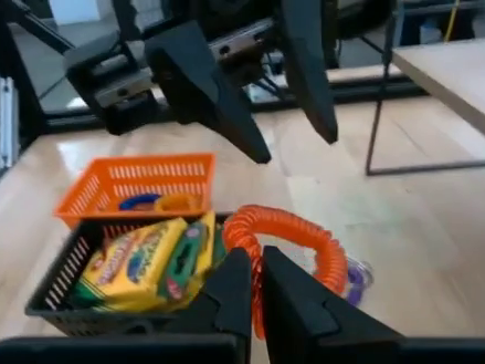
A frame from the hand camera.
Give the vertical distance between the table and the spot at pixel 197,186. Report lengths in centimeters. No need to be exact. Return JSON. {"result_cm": 2}
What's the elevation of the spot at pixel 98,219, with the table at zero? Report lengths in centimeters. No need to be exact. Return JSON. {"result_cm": 5}
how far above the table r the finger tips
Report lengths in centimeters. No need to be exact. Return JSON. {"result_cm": 17}
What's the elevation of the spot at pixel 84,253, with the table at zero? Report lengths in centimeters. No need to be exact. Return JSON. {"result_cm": 4}
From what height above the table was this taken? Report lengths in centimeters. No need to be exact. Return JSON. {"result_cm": 25}
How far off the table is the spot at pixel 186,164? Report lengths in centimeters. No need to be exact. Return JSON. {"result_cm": 5}
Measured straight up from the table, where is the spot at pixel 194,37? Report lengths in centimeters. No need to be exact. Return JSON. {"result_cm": 22}
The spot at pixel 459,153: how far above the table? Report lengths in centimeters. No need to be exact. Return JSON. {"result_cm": 0}
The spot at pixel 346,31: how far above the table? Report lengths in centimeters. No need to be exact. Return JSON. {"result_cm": 20}
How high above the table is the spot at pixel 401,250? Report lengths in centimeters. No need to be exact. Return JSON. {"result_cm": 0}
